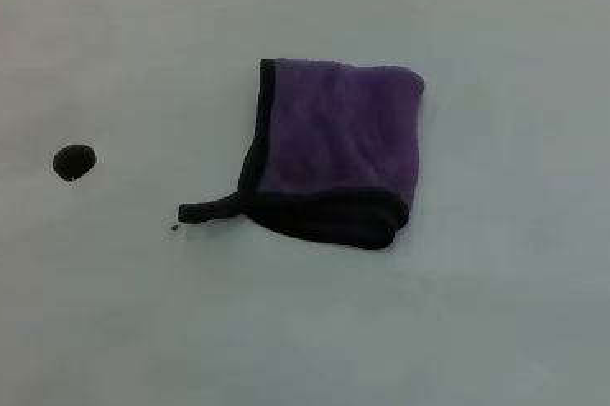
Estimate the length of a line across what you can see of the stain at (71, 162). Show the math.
Real size ≈ 2.5 cm
Edge pixels: (59, 175), (88, 146)
Size in pixels = √((88 - 59)² + (175 - 146)²) = 41 px
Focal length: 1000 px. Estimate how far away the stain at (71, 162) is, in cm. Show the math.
Depth = focal length · real size / size in pixels = 1000 · 2.5 / 41 = 61.0 cm
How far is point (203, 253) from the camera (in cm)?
57.1
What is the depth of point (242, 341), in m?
0.541
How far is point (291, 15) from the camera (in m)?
0.665
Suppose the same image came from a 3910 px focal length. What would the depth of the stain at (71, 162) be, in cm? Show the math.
Depth = focal length · real size / size in pixels = 3910 · 2.5 / 41 = 238.4 cm
